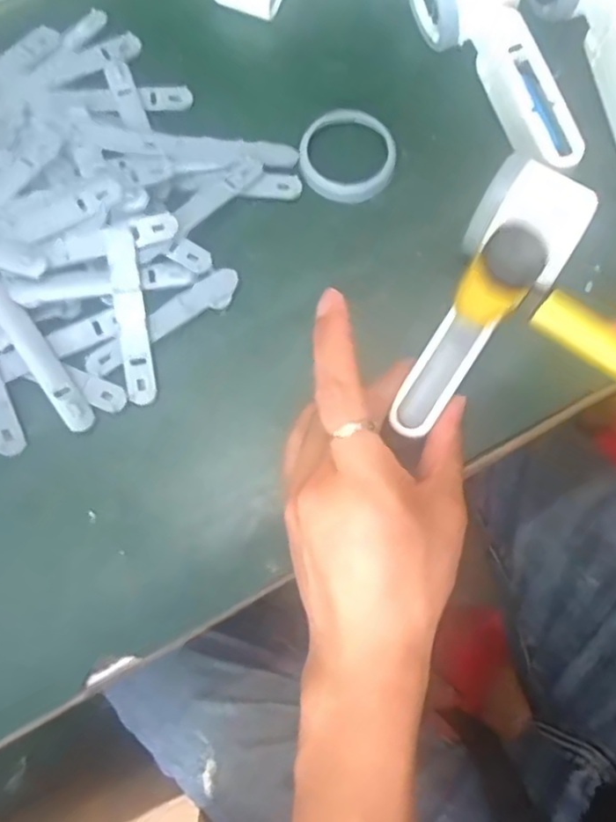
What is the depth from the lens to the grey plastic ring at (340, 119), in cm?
39.7
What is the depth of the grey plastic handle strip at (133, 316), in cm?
35.6
